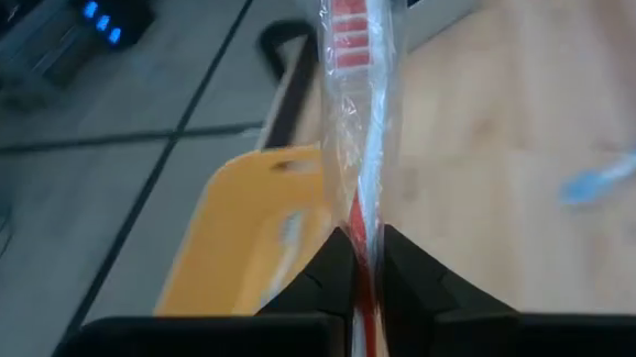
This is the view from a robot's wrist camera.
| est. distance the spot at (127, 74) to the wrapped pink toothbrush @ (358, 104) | 3.2 meters |
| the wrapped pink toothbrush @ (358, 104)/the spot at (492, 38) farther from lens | the spot at (492, 38) |
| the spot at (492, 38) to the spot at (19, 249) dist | 2.5 meters |
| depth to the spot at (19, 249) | 2.0 meters |
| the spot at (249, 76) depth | 2.2 meters |
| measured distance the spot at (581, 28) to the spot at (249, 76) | 2.0 meters |
